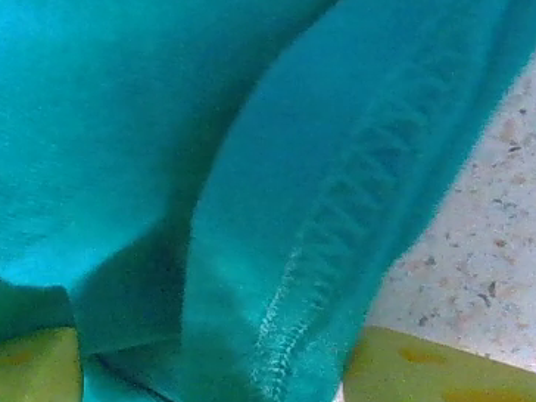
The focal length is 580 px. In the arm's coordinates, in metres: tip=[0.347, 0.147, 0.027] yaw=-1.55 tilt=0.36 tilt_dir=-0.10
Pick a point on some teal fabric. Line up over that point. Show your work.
Teal fabric: pixel (134, 65)
Spot straight below the gripper: (212, 355)
Gap right in the image ≈ -0.012 m
Gap up in the image ≈ 0.047 m
Image right, in the arm's axes = (cos(yaw), sin(yaw)) = (cos(-1.55), sin(-1.55)) = (0.021, -1.000)
Image up, in the arm's axes = (-sin(yaw), cos(yaw)) = (1.000, 0.021)
Move = gap right · image right + gap up · image up = -0.012 · (0.021, -1.000) + 0.047 · (1.000, 0.021) = (0.047, 0.013) m
Goal = tip + move = (0.347, 0.147) + (0.047, 0.013) = (0.394, 0.160) m
Length of the move = √(0.047² + 0.013²) = 0.049 m
Lined up before the move (within 0.02 m)? 0.049 ≥ 0.02, so no
